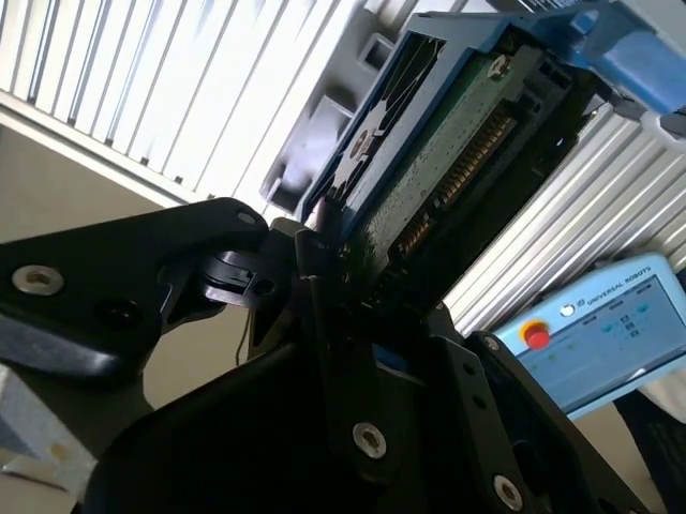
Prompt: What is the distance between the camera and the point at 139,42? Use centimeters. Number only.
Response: 40.9

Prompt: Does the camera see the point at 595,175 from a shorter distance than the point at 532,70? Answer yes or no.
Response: No

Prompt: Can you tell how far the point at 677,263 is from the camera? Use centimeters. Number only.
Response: 52.7

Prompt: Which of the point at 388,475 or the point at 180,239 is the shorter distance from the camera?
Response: point at 388,475

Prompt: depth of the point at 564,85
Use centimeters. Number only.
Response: 9.0

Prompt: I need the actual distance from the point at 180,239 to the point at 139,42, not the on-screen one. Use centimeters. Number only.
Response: 41.0

